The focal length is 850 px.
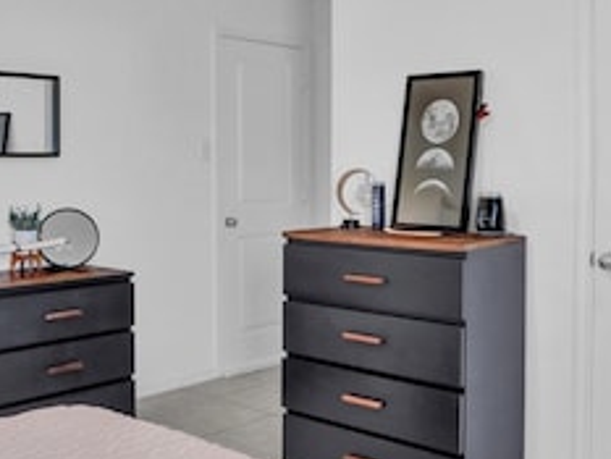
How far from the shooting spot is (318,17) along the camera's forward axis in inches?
217

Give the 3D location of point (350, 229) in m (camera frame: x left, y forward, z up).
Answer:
(-0.18, 3.63, 0.01)

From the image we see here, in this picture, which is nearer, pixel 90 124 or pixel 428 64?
pixel 428 64

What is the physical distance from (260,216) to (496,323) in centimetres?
231

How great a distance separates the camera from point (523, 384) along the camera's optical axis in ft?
11.1

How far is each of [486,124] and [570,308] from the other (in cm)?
76

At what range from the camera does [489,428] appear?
10.4 feet

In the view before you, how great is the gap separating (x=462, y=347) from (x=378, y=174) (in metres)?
1.00

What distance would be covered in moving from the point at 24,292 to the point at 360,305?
133 centimetres

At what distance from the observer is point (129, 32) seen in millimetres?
4397

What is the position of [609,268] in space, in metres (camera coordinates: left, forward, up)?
(-1.08, 3.20, -0.13)

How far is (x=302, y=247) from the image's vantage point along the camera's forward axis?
3.41 meters

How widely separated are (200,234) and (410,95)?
1.73m

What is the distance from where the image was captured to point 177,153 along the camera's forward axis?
184 inches

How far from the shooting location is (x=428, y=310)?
3.06 meters

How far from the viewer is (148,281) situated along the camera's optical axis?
4.56 meters

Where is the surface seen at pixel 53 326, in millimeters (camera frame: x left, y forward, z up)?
(1041, 3463, -393)

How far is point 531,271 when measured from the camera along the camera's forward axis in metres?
3.37

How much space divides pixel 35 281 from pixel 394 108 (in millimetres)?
1679

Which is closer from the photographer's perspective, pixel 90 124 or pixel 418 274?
pixel 418 274

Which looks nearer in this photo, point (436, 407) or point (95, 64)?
point (436, 407)
